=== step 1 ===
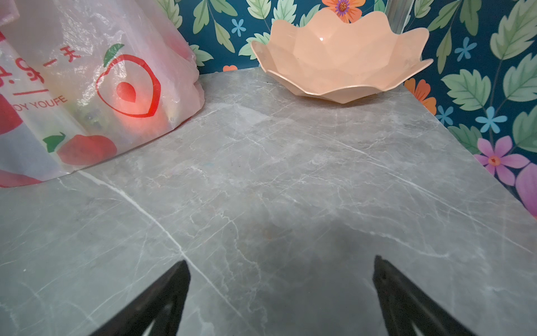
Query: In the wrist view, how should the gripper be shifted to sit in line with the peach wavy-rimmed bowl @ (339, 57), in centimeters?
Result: 11.6 cm to the right, 9.3 cm up
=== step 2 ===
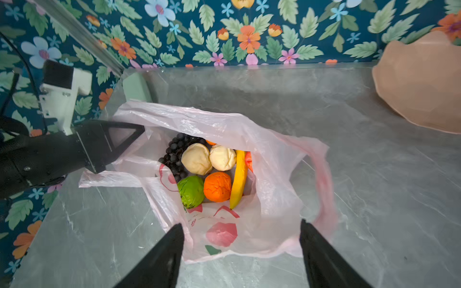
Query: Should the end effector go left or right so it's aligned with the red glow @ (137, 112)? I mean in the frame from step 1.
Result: left
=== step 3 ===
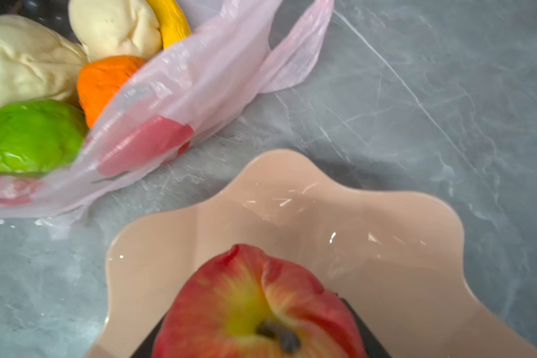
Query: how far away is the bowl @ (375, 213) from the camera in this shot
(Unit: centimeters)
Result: 14.4 cm
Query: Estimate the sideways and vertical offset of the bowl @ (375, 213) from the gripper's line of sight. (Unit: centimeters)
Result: 7.6 cm to the right, 0.5 cm up
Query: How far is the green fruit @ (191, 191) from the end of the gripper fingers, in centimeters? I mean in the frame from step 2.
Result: 29.9 cm
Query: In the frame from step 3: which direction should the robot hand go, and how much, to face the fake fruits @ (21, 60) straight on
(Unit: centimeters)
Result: 16.5 cm to the left, 8.5 cm up
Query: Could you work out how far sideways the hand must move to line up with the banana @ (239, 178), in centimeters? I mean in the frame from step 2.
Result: 0.1 cm to the right
